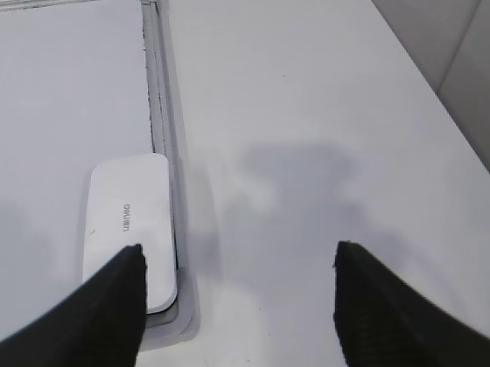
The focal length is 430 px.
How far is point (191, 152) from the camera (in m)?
0.402
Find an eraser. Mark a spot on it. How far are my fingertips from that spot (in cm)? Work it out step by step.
Where the fingertips would meet: at (238, 270), depth ≈ 12.1 cm
Eraser: at (129, 227), depth ≈ 30.5 cm
Forward = object depth - fingertip depth = 30.5 - 12.1 = 18.4 cm
Right of the fingertips ≈ -7.9 cm
Down from the fingertips ≈ 0.8 cm
Straight-line distance = √(forward² + right² + down²) = √(18.4² + (-7.9)² + 0.8²) = 20.0 cm
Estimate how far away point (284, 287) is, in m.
0.323
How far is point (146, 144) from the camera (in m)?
0.397
